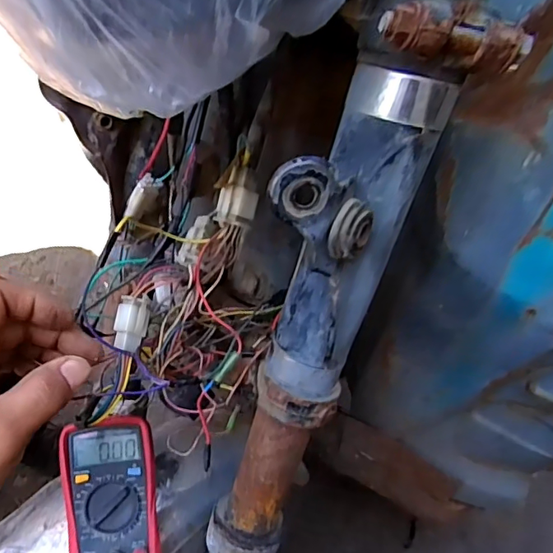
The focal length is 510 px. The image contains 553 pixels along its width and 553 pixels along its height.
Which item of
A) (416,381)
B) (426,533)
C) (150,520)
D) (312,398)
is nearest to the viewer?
(312,398)

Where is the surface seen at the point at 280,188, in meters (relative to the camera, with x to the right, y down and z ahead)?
(0.000, -0.035, 0.242)

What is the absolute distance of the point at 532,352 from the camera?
0.448m

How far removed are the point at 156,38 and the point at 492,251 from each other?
0.990 ft

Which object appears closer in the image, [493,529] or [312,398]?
[312,398]

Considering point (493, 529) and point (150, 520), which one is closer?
point (150, 520)

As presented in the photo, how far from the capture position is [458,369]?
1.677ft

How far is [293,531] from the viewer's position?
34.66 inches

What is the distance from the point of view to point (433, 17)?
0.232 meters

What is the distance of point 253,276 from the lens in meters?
0.405

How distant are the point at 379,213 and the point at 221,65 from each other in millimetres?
111

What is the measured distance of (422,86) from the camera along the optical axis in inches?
10.48

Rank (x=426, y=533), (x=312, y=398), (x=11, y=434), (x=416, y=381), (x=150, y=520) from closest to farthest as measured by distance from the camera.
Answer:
(x=11, y=434) → (x=312, y=398) → (x=150, y=520) → (x=416, y=381) → (x=426, y=533)

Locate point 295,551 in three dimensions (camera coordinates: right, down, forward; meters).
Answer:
(0.036, 0.511, 0.864)

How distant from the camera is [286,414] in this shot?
12.70 inches

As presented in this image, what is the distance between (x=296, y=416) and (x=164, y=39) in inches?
8.69

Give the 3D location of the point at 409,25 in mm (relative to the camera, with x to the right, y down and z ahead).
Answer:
(48, -93, 233)

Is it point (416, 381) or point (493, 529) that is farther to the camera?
point (493, 529)

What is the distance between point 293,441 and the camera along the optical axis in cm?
34.1

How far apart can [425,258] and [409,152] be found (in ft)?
0.651

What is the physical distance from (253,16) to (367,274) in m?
0.138

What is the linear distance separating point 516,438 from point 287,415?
1.162 ft

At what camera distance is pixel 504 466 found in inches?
24.45
